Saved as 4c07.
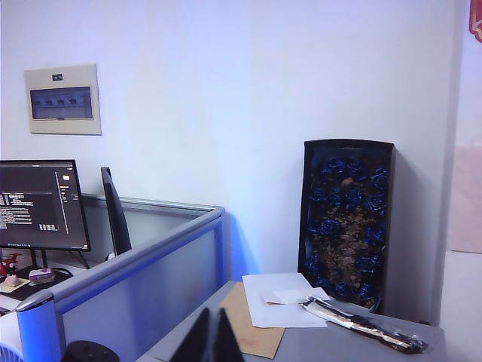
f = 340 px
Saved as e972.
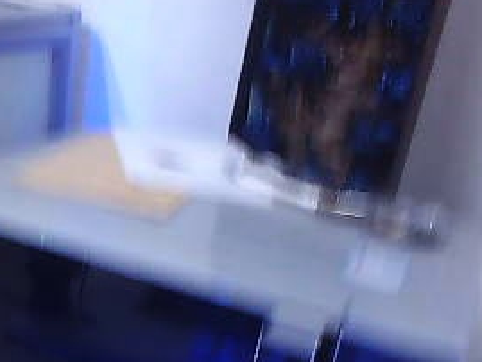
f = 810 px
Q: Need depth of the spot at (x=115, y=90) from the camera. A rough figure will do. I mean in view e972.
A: Roughly 1214 millimeters.
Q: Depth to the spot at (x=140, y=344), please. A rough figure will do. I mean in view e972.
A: 582 millimeters.
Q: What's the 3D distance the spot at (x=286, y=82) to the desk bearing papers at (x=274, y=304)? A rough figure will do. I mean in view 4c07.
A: Approximately 605 millimeters.
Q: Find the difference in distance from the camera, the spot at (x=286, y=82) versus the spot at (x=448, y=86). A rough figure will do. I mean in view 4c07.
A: Something like 171 millimeters.
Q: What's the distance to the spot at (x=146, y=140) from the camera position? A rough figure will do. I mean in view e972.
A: Depth: 897 millimeters.
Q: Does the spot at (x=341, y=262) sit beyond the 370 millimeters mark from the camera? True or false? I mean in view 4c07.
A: true
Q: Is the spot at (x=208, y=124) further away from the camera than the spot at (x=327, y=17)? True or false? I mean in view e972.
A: true
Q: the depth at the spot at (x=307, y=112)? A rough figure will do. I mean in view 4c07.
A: It's 970 millimeters away.
